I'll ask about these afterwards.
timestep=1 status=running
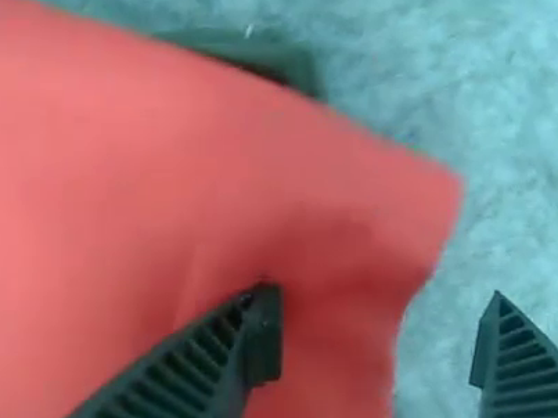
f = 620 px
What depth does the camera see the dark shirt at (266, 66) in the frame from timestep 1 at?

~6.5 inches

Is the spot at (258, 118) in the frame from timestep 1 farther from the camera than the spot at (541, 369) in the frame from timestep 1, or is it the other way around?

The spot at (258, 118) in the frame from timestep 1

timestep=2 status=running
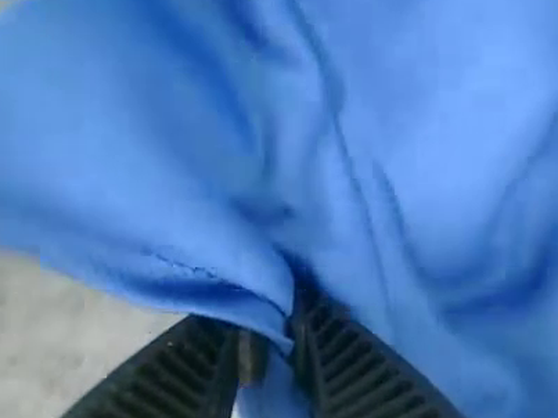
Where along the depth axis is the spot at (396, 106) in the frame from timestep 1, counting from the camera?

~6.8 inches

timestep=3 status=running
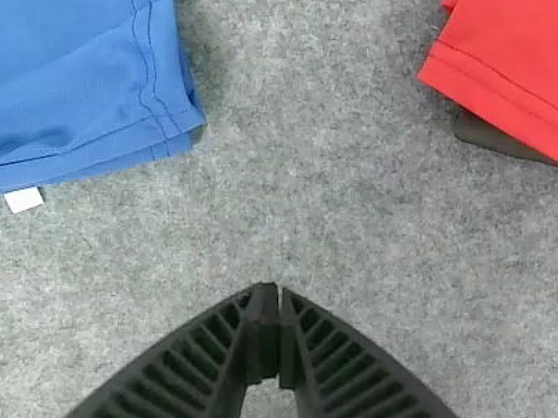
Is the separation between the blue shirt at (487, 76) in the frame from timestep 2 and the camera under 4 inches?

No

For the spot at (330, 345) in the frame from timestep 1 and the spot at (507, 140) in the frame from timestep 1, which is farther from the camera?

The spot at (507, 140) in the frame from timestep 1

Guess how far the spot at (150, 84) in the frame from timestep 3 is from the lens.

~9.7 inches

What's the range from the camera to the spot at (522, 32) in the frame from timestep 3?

~9.5 inches

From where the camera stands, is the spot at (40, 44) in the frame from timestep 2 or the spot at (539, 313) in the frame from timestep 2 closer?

The spot at (40, 44) in the frame from timestep 2

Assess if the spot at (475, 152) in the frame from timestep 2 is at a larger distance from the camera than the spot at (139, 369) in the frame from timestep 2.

Yes

